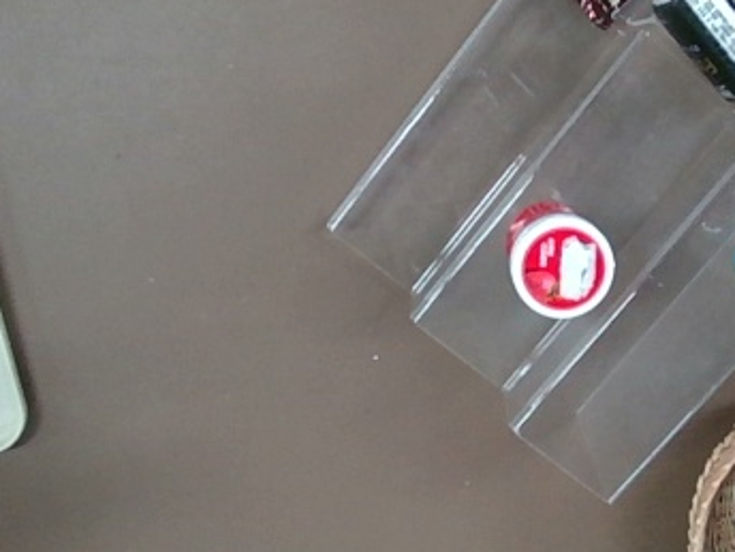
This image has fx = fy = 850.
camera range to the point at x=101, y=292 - 0.622m
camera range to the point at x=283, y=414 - 0.629m
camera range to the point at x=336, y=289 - 0.604m
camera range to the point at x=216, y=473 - 0.645m
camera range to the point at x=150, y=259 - 0.613m
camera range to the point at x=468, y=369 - 0.608m
